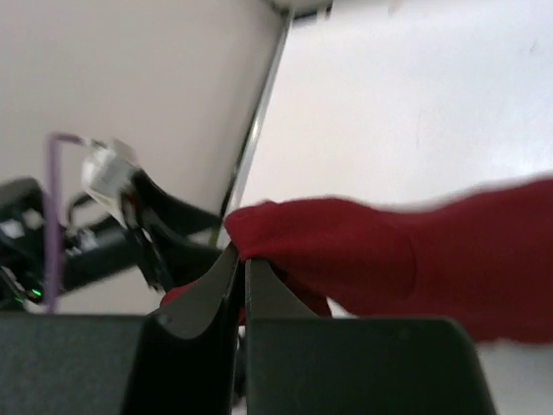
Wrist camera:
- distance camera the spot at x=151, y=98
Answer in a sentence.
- Measured from the camera, the spot at x=151, y=98 is 0.793 m away.
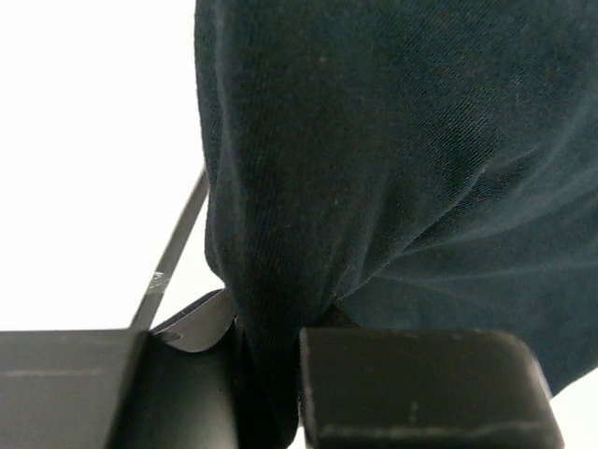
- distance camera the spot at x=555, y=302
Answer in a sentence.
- Measured from the camera, the spot at x=555, y=302 is 0.210 m away.
